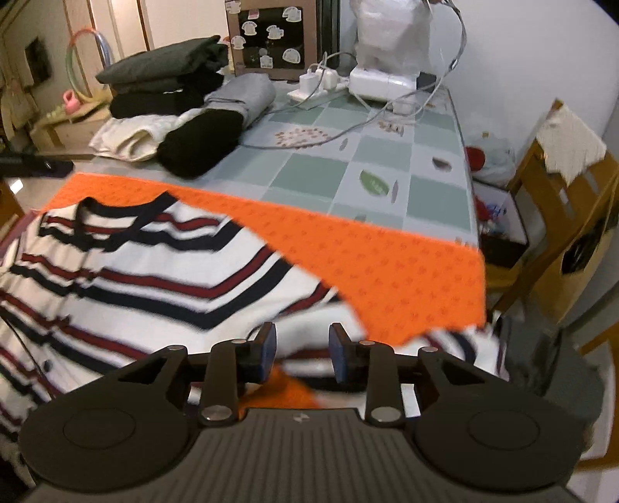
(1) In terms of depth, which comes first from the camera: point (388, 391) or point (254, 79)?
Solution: Point (388, 391).
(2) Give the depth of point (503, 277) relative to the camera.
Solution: 710 millimeters.
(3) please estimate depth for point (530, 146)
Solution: 673 millimeters.
